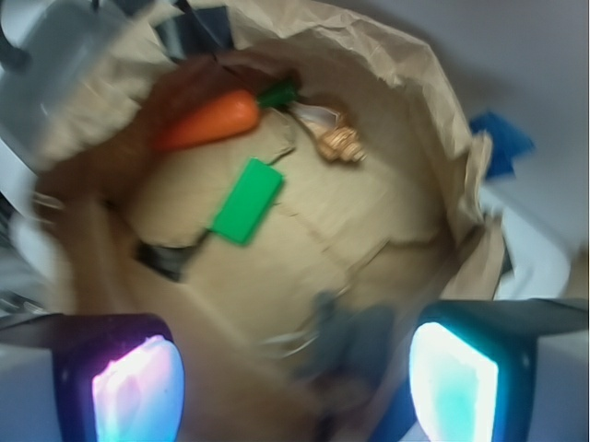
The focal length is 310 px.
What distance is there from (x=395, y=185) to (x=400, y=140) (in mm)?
33

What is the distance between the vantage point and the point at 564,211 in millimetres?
191

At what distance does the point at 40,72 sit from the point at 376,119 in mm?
350

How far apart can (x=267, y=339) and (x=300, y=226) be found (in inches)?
3.55

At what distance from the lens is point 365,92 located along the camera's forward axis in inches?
7.71

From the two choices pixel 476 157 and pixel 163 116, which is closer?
pixel 476 157

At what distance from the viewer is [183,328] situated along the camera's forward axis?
0.745 ft

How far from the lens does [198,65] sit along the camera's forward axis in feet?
0.755

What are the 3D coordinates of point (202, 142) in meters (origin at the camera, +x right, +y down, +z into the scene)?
(-0.062, -0.066, 0.240)

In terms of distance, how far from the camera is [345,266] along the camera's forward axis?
22.6cm

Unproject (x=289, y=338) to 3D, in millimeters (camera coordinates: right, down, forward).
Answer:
(7, 86, 230)

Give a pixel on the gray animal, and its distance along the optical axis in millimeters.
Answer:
(355,335), 185 millimeters

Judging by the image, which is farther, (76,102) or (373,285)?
(373,285)

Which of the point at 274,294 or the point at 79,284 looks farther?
the point at 274,294

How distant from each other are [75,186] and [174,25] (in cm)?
11.0

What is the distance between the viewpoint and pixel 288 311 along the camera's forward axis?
0.758 ft

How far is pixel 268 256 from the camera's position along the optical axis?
0.235 metres

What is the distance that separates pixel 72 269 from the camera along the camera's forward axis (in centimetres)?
15.6
